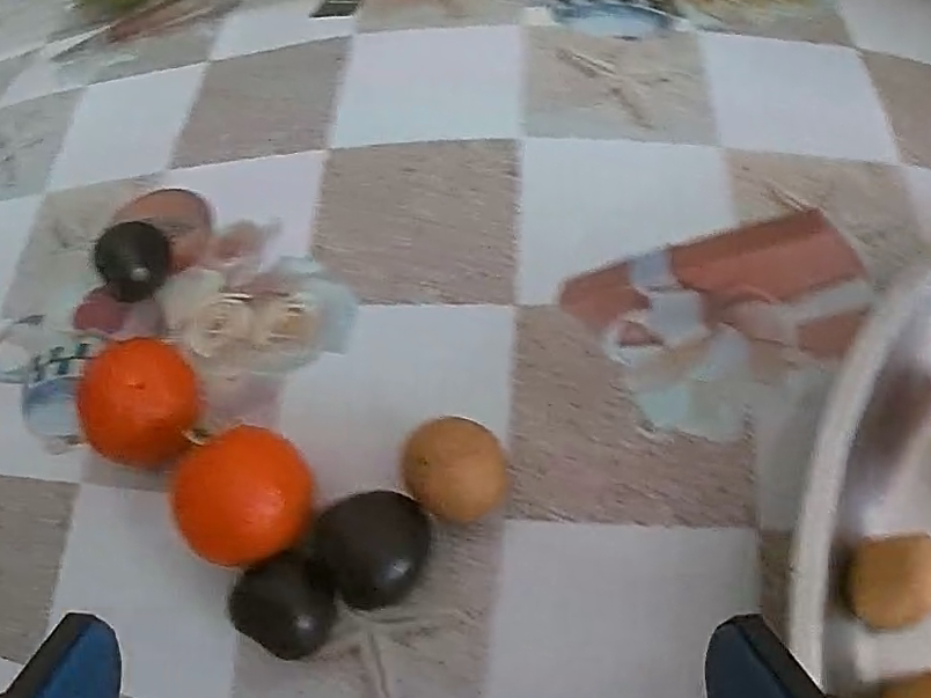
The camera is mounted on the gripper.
The distance between the camera and the steel dish @ 864,366 comes out to 139 mm.
To grasp the brown fruit @ 455,467, the gripper must open about 27 mm.
The distance separating the steel dish @ 864,366 and the brown fruit @ 455,467 is roughly 100 mm.
